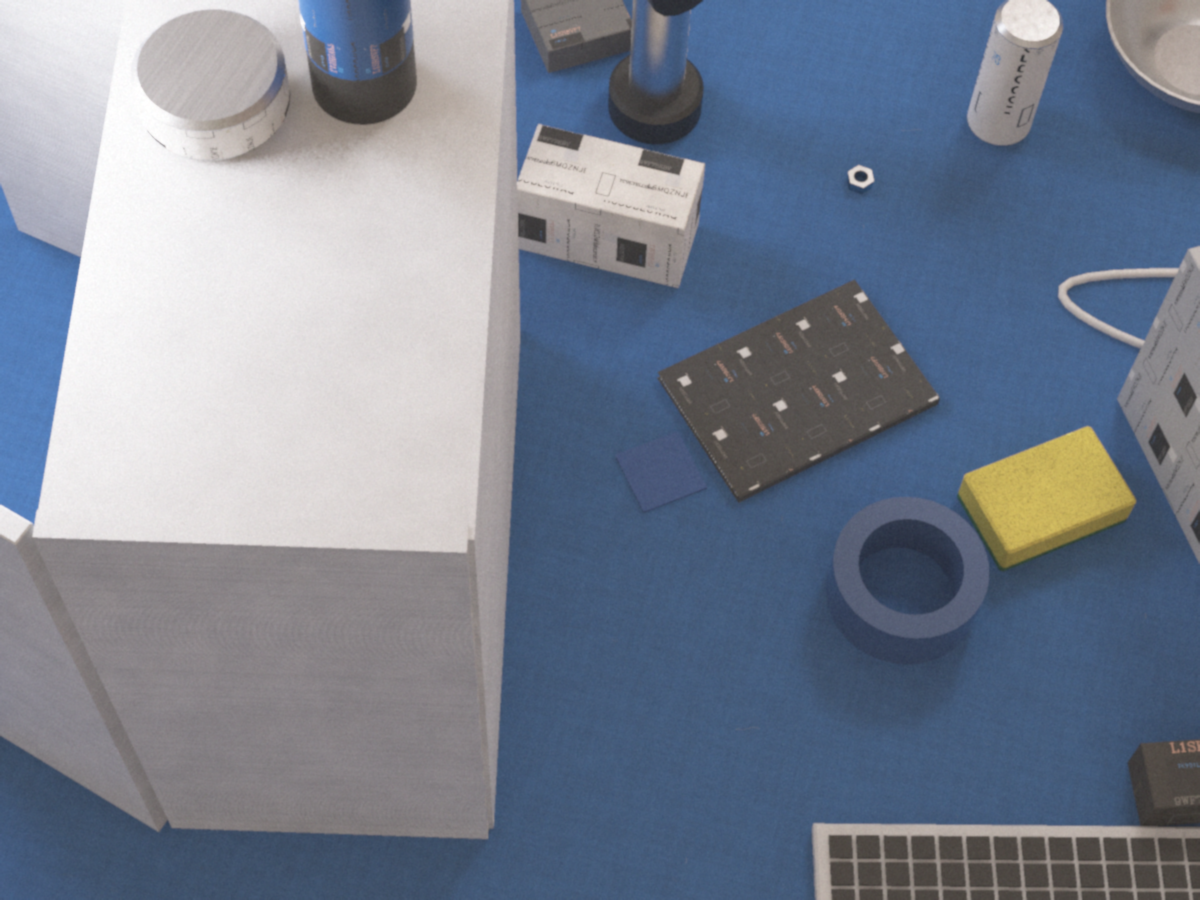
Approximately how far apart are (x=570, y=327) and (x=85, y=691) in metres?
0.563

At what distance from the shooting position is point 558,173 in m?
1.648

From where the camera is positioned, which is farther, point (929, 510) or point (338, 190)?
point (929, 510)

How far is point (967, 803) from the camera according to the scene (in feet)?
4.923

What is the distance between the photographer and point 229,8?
1.240 metres

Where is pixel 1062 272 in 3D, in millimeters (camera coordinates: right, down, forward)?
(371, -142, 1714)

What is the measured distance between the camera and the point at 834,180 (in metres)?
1.752

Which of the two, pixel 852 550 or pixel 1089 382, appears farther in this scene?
pixel 1089 382

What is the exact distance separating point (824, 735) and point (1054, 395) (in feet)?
1.120

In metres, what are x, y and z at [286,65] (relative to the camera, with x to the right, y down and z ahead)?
(-0.179, -0.220, 1.222)

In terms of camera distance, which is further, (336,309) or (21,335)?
(21,335)

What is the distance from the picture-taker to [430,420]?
3.653ft

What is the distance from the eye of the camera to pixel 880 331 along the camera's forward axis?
5.488ft

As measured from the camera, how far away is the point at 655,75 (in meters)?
1.707

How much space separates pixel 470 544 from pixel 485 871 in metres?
0.453

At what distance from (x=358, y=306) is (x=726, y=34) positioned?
30.25 inches

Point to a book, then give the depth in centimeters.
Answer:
[797,390], 164.6 centimeters

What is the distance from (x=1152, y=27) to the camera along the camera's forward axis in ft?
5.999
